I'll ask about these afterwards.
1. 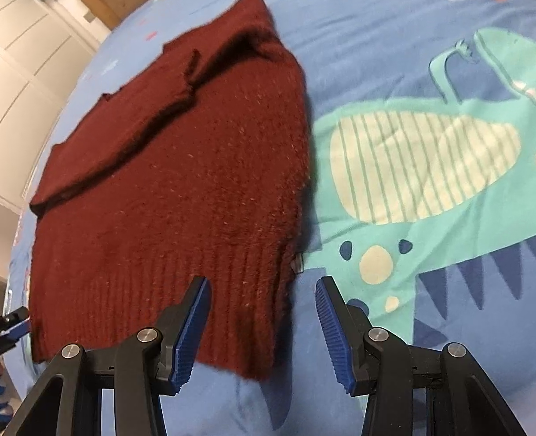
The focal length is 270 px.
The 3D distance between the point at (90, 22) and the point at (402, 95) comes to 2.14 metres.
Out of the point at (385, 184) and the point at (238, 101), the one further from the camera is the point at (238, 101).
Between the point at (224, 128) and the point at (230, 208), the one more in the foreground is the point at (230, 208).
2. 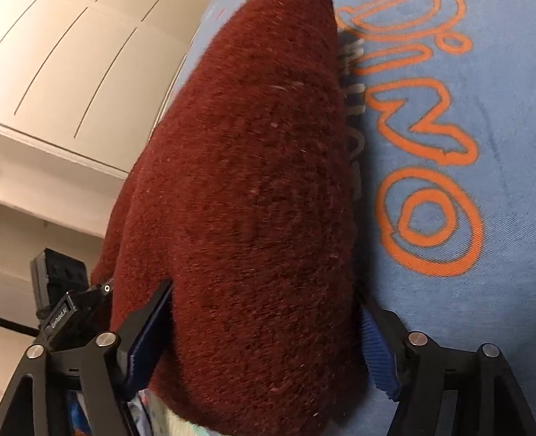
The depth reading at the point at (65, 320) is 0.16 metres.
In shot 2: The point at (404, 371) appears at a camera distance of 0.06 metres.
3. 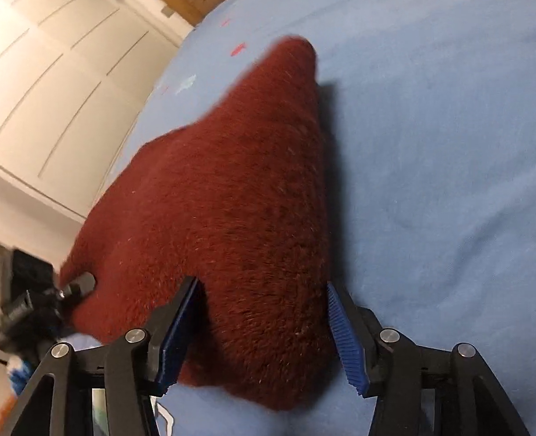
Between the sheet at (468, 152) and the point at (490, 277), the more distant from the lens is the sheet at (468, 152).
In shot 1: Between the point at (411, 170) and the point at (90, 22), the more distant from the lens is the point at (90, 22).
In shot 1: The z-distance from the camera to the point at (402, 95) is 0.16 metres.
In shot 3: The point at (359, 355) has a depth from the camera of 0.07 metres.
